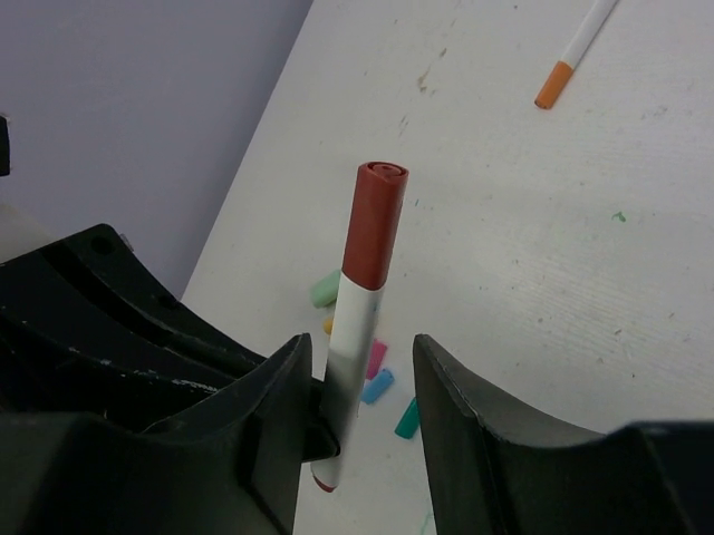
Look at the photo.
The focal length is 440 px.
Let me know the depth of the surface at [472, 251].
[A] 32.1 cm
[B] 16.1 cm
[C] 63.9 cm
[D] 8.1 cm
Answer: [A]
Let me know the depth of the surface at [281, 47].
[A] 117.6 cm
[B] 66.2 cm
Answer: [B]
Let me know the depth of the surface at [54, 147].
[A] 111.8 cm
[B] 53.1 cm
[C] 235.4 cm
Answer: [B]
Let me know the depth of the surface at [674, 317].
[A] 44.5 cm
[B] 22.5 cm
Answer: [B]
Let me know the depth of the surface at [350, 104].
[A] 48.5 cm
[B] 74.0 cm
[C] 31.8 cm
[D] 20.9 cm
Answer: [A]
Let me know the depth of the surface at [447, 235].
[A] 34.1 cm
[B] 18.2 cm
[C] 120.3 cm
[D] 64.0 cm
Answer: [A]
